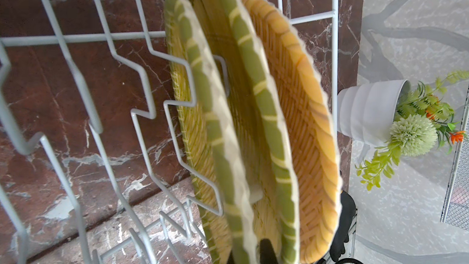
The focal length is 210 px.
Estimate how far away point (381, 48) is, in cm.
53.0
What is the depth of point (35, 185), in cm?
14.5
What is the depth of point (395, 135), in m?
0.336
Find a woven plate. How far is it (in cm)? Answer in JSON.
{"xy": [302, 95], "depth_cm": 9.0}
